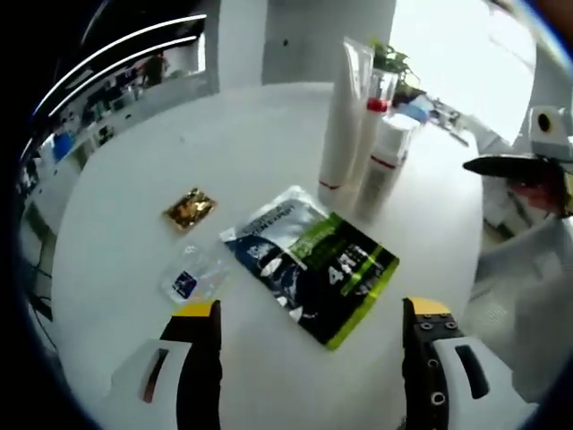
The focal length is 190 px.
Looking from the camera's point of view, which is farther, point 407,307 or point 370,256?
point 370,256

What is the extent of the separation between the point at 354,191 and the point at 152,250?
0.261 m

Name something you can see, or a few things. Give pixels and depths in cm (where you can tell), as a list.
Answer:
- tall white tube (343, 112): 14.2 cm
- red band (383, 166)
- red collar (376, 107): 16.7 cm
- round white table (224, 143): 33.5 cm
- small gold packet (189, 210): 21.2 cm

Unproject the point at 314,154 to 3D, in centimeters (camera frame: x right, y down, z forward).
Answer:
(1.7, -11.5, 31.9)

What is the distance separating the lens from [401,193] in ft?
0.886

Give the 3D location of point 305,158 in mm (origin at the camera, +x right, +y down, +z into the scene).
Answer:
(2, -105, 309)

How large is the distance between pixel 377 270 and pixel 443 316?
108mm

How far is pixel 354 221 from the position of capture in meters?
0.222

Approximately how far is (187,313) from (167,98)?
45.13 inches

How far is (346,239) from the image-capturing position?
19.6 cm

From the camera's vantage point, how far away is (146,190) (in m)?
0.234

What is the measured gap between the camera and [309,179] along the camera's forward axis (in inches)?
10.59

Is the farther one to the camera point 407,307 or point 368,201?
point 368,201

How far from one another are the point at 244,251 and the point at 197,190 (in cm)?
13.2

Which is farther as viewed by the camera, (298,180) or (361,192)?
(298,180)

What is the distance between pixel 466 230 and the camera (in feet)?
0.756

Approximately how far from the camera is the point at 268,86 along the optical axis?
84.1cm

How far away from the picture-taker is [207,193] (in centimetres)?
23.5
